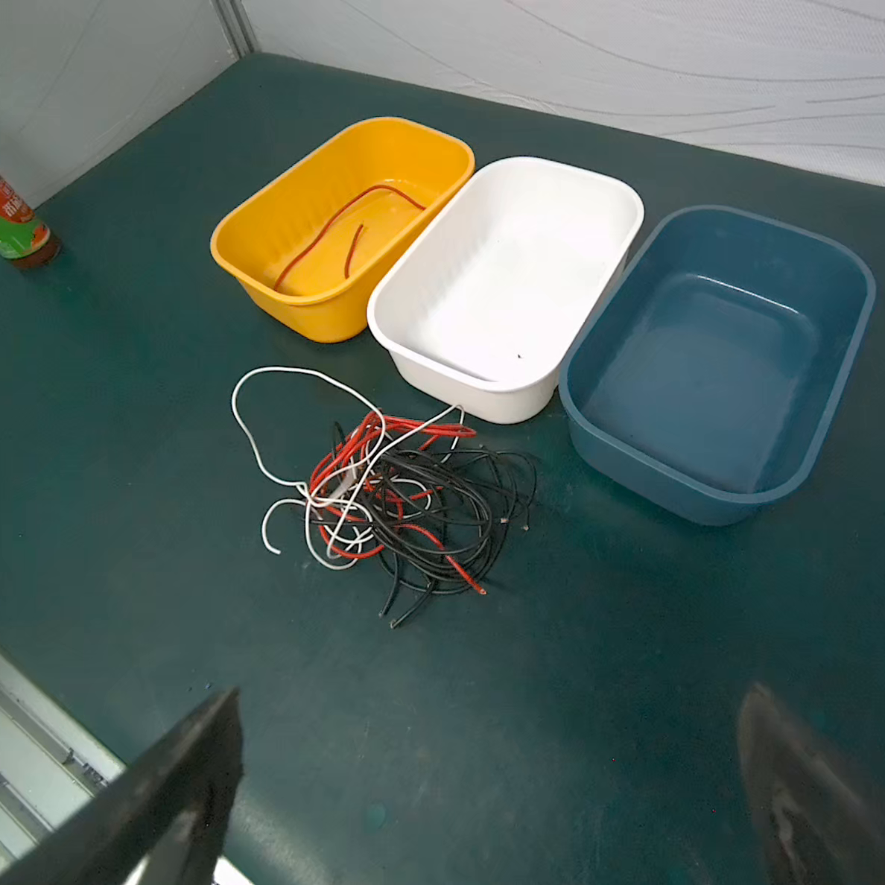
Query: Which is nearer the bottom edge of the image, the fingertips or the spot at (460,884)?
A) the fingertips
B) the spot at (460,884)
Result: B) the spot at (460,884)
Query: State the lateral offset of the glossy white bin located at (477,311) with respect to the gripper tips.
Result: left by 0.7 centimetres
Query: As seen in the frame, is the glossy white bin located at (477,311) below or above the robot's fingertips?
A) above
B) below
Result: A) above
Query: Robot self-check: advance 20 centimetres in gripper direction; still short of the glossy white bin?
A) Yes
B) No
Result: A) Yes
